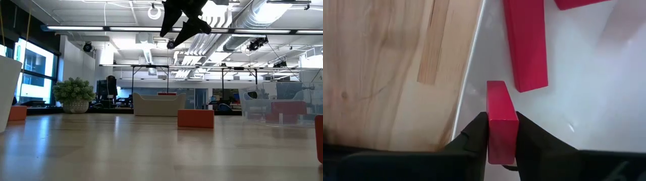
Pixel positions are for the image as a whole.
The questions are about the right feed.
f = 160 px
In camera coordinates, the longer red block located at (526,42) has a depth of 14.2 cm.
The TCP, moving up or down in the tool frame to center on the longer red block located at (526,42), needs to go 4.8 cm up.
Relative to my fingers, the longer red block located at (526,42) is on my right.
